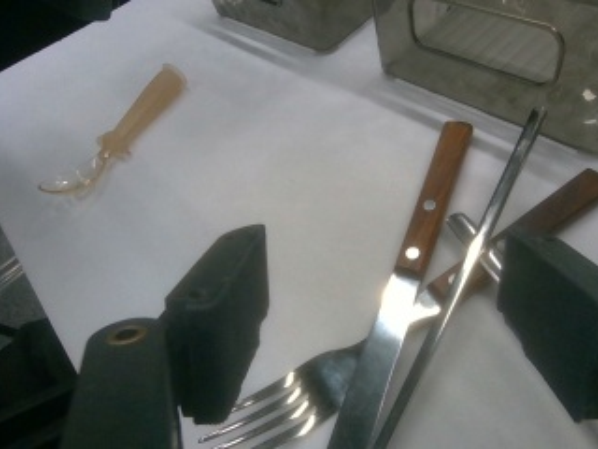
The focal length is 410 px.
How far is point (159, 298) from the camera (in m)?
0.207
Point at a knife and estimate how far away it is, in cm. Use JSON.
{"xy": [359, 412], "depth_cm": 15.0}
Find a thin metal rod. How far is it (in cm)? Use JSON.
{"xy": [529, 131], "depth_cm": 19.6}
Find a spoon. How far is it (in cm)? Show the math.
Position in the image: (165, 88)
Edges: (57, 194), (182, 74)
Size in the image = √((182 - 57)² + (194 - 74)²) = 173 px
Physical size ≈ 12.3 cm
Depth = focal length × physical size / size in the image = 410 × 12.3 / 173 = 29.2 cm
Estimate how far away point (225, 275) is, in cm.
7.6
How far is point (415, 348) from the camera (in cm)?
16.7
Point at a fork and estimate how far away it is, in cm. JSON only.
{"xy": [299, 401], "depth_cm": 16.1}
